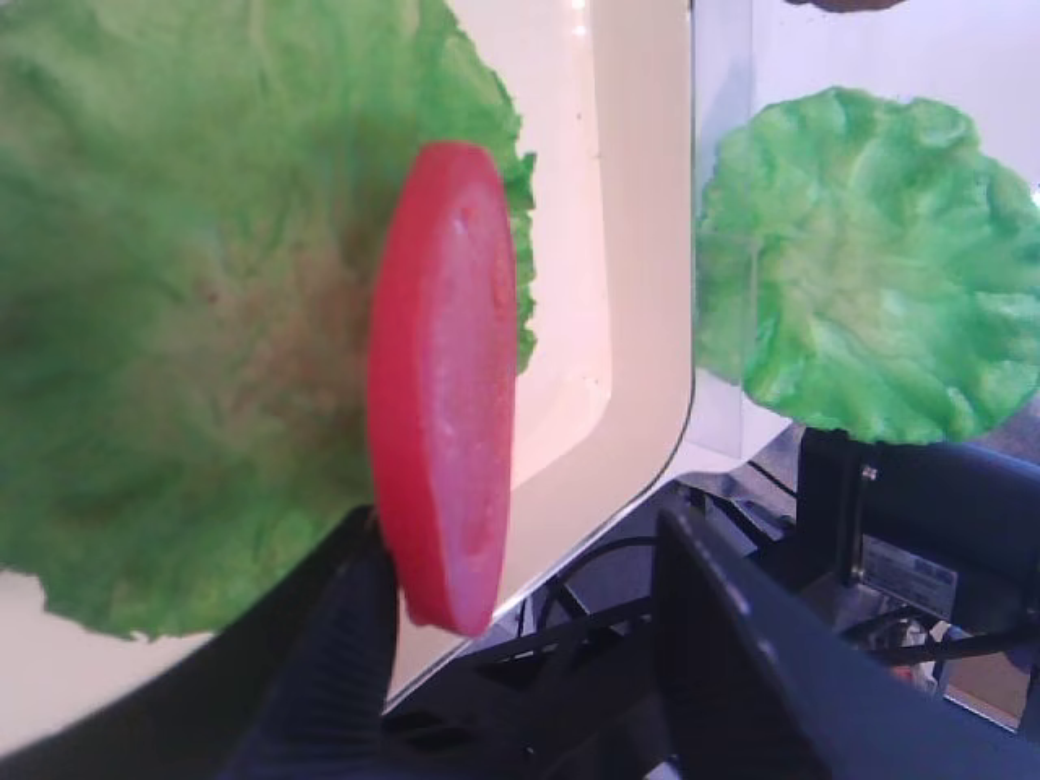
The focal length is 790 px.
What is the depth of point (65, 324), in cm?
11.6
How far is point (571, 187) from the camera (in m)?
0.23
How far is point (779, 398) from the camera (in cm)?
30.1
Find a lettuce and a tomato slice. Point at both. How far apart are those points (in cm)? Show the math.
Lettuce: pixel (181, 293), depth ~ 12.6 cm
Tomato slice: pixel (442, 382), depth ~ 10.4 cm
Offset in the image plane ~ 4.5 cm
Depth offset = 12.6 - 10.4 = 2.2 cm
Total distance = sqrt(offset in the image plane**2 + depth offset**2) = sqrt(4.5**2 + 2.2**2) = 5.0 cm
